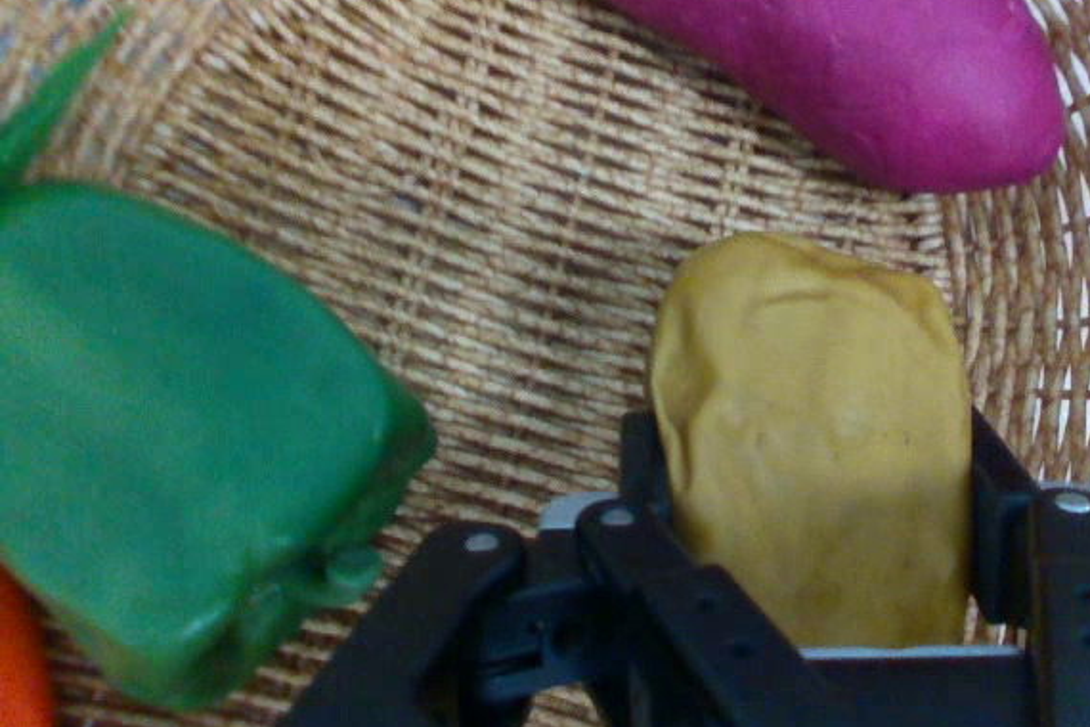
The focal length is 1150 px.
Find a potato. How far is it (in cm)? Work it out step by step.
Position in the image: (815, 433)
Opposite edges: (661, 438), (969, 443)
Size in pixels = √((969 − 661)² + (443 − 438)²) = 308 px
Actual size ≈ 4.5 cm
Distance = focal length × actual size / size in pixels = 1150 × 4.5 / 308 = 16.8 cm
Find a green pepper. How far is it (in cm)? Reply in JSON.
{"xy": [173, 433], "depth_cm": 17.1}
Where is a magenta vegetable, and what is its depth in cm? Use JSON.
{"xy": [815, 16], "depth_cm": 21.9}
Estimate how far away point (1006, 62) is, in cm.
21.5
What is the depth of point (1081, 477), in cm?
22.6
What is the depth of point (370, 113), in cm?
25.1
